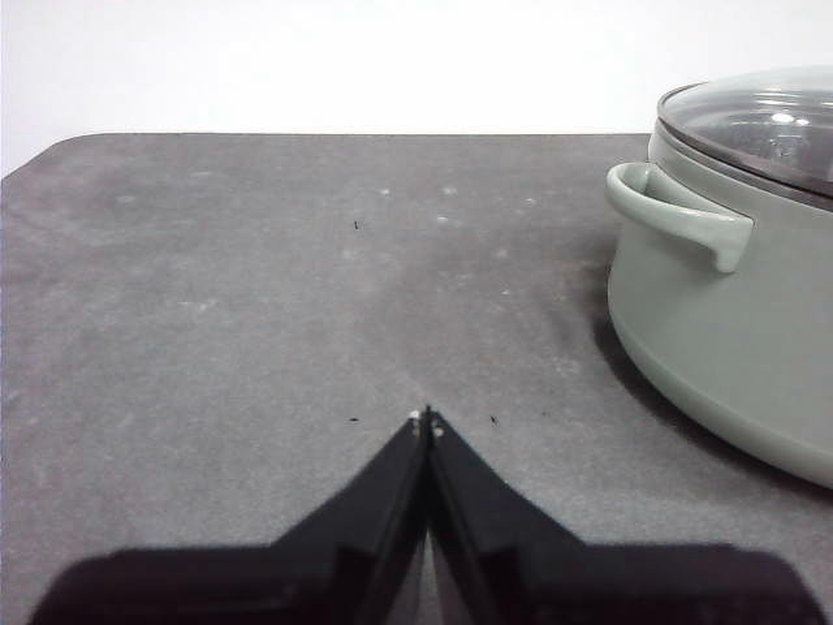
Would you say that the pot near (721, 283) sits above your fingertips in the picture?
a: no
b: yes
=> b
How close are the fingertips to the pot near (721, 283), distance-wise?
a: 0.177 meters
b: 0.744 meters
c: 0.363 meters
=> a
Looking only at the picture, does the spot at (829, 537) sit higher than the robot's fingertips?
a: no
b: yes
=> a
